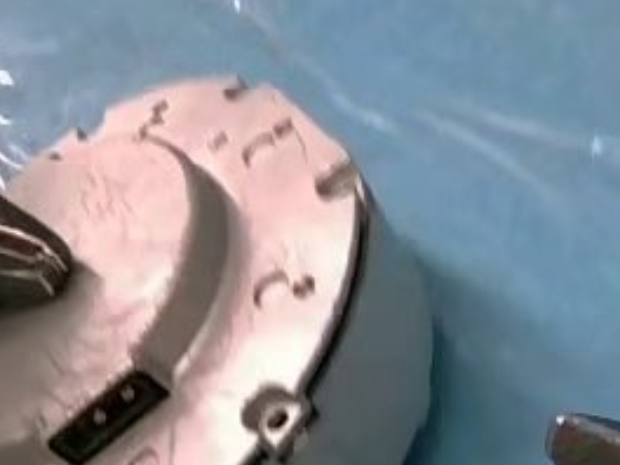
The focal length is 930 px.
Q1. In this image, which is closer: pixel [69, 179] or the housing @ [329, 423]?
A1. the housing @ [329, 423]

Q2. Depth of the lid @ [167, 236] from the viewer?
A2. about 12.6cm

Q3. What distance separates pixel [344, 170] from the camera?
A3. about 13.3cm

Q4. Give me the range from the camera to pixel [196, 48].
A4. about 24.5cm

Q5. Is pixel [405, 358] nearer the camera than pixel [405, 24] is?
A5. yes

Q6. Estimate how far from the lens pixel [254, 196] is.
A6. about 13.6cm

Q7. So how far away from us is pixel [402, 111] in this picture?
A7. about 19.6cm

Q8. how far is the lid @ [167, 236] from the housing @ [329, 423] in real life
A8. about 3.3cm

